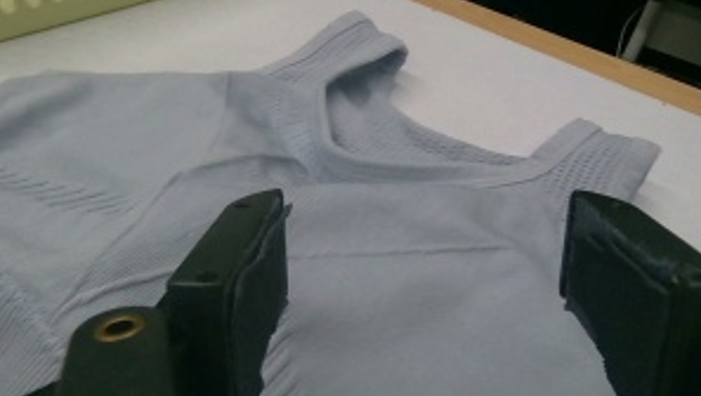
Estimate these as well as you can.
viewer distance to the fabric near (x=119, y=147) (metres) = 0.222
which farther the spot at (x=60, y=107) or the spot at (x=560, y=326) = spot at (x=60, y=107)
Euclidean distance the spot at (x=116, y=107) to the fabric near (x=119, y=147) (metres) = 0.029
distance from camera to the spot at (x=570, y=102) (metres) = 0.344
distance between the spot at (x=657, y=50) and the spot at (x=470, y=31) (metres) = 1.432
